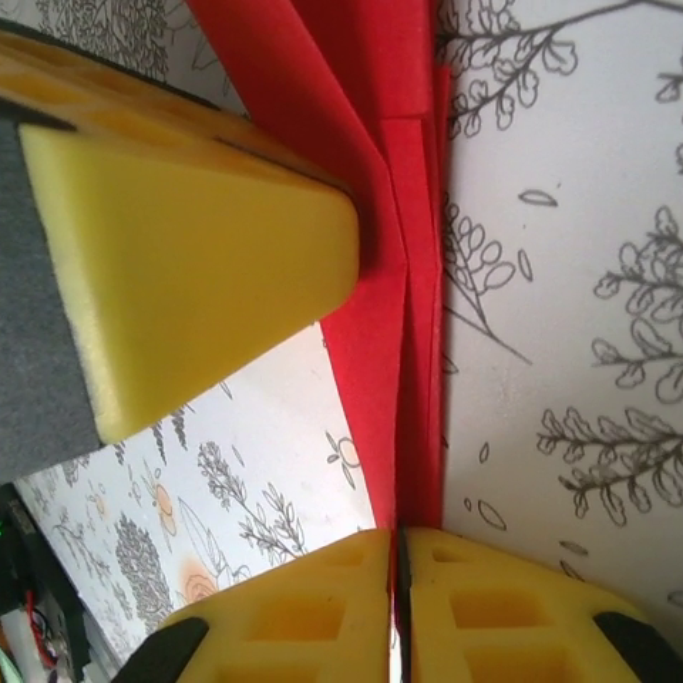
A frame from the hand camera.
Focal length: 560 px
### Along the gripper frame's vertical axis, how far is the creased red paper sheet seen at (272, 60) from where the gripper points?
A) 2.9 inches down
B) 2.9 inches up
B) 2.9 inches up

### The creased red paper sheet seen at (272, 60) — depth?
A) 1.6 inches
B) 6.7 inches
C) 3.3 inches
C) 3.3 inches

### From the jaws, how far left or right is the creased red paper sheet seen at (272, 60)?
0.8 inches left.

